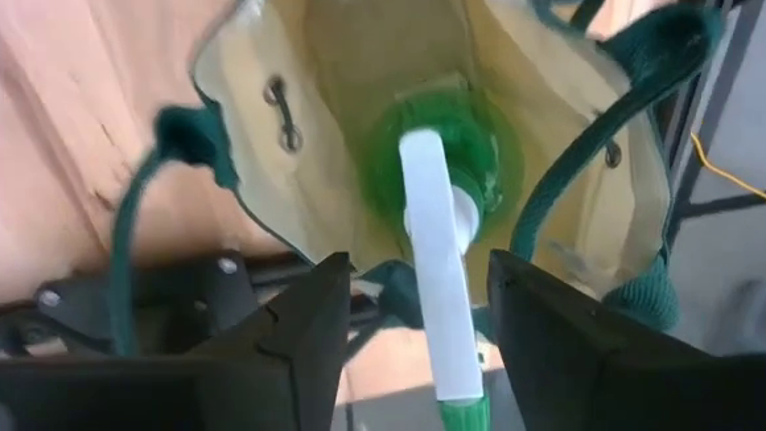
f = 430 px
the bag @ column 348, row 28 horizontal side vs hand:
Left
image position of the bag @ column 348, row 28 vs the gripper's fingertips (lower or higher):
Higher
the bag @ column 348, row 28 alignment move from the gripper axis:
Left 0.029 m, up 0.059 m
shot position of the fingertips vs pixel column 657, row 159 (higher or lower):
Lower
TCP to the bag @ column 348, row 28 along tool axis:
0.154 m
